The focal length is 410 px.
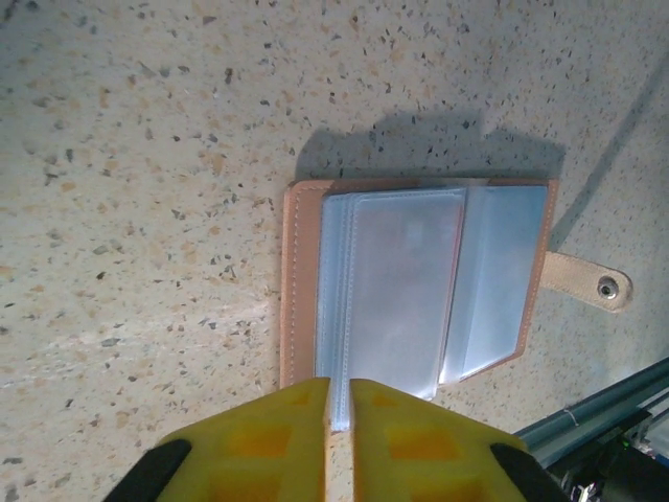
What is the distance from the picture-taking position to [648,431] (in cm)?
46.2

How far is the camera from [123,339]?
11.6 cm

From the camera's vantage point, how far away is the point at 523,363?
259 millimetres

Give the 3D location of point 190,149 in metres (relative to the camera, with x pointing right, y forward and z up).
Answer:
(-0.040, 0.113, 0.028)

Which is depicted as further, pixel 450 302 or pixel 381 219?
pixel 450 302

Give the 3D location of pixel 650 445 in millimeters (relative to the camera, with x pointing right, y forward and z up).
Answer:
(365, 465, -224)

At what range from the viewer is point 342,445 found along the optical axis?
0.594 feet

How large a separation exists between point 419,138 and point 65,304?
0.131 metres

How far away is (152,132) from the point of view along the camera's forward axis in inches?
4.20

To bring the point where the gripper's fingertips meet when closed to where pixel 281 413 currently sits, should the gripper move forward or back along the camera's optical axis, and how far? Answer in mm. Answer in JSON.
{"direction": "back", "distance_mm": 21}

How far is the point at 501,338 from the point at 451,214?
0.088 m

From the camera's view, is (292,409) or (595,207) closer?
(292,409)

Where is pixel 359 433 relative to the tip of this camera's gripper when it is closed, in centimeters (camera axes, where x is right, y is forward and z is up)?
(0.3, -2.7, 0.5)

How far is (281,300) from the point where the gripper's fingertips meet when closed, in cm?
5.2

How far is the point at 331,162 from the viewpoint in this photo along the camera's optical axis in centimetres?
14.0

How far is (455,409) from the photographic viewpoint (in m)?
0.227

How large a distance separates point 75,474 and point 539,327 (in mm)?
251

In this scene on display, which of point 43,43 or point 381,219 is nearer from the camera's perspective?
point 43,43

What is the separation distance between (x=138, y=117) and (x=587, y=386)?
379 millimetres

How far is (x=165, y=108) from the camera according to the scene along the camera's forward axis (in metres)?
0.107

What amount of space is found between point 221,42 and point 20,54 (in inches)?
1.81

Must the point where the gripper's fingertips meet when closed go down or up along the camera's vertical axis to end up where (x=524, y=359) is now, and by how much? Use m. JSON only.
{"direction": "down", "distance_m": 0.035}

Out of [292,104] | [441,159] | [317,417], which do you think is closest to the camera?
[317,417]

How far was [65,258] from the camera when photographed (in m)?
0.103

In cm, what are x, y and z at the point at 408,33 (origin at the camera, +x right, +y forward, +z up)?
(2.6, 14.4, 7.7)

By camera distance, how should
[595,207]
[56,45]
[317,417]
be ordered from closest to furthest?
[317,417] < [56,45] < [595,207]

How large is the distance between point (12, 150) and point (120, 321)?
0.050 m
